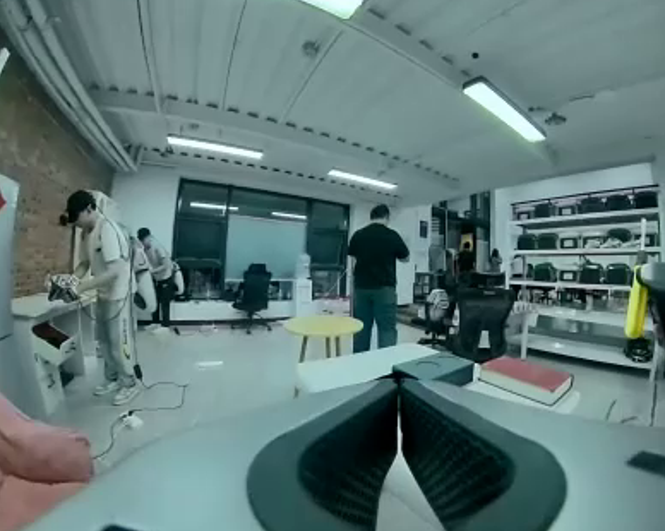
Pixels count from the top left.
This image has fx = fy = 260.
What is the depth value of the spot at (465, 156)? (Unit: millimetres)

Maybe 3411 millimetres.

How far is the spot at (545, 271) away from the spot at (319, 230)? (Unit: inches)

Around 173.9 inches, point to point.

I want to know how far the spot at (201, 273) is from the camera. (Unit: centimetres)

484.2 centimetres, roughly.

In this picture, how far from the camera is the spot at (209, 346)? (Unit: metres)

Somewhere near 3.476 metres.

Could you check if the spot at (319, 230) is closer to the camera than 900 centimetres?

yes

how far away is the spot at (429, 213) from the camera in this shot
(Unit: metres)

It's about 6.024 metres away.

